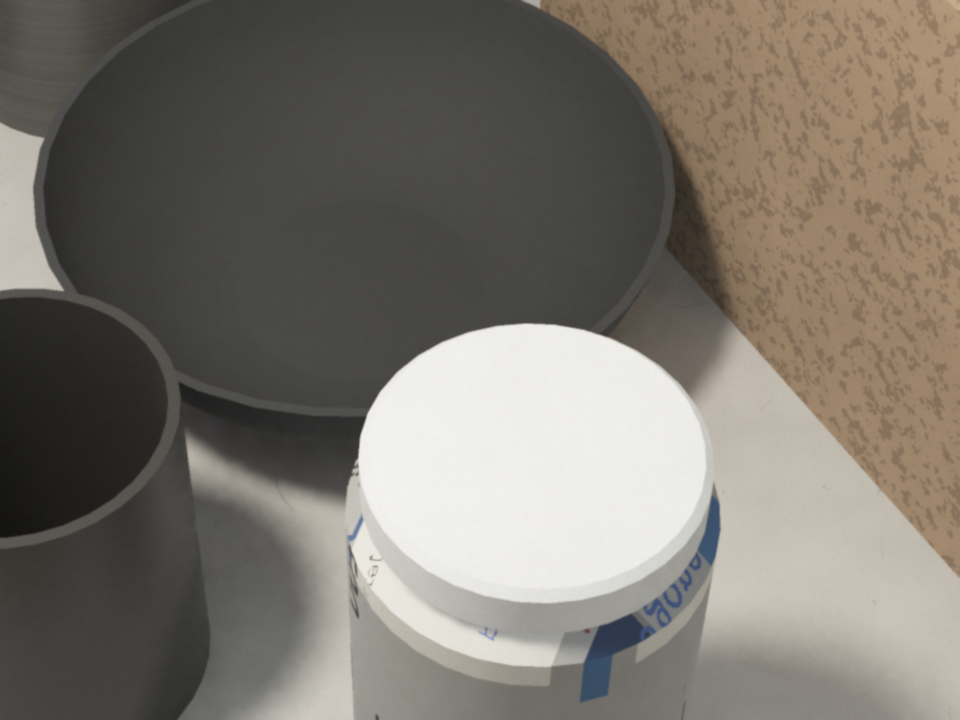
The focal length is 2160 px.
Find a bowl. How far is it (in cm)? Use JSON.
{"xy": [349, 193], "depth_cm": 70.4}
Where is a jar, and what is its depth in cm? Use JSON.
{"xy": [530, 534], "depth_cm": 43.6}
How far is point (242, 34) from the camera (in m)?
0.700
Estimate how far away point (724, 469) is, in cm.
63.8
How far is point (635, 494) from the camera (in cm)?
44.4
